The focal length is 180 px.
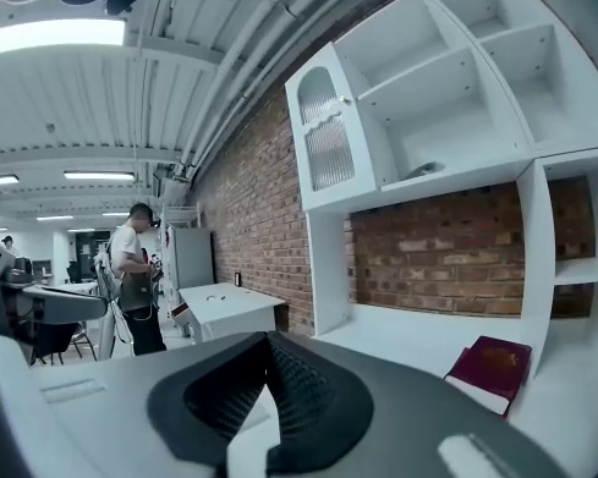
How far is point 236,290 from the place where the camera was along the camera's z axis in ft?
5.536

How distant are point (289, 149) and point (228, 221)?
1.177 m

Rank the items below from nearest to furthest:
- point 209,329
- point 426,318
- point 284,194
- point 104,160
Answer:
1. point 426,318
2. point 209,329
3. point 284,194
4. point 104,160

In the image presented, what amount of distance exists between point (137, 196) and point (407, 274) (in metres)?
5.182

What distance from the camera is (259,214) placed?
4.970 feet

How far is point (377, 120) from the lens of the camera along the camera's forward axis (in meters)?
0.620

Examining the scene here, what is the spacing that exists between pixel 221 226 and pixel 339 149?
191.9 centimetres

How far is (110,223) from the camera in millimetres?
3337

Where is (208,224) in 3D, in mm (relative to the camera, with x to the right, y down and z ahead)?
(-1352, -226, 2550)

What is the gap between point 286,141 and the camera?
48.14 inches

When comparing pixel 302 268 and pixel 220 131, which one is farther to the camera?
pixel 220 131

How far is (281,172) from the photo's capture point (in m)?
1.279

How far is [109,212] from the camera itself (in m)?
3.209

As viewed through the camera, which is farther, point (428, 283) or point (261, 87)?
point (261, 87)

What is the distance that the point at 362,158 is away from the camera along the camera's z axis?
52.3cm

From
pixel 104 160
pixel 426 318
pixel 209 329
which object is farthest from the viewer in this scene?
pixel 104 160

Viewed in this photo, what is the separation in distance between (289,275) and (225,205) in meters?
1.290

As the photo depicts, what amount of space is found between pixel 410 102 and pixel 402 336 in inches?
32.35

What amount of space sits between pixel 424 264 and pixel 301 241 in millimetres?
699

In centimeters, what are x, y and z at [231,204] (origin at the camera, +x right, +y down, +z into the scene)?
(-72.9, -38.1, 190.9)

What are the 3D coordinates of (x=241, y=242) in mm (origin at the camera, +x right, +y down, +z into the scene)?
(-572, 37, 1779)

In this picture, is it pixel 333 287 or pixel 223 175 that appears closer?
pixel 333 287

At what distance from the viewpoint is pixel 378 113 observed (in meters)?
0.586
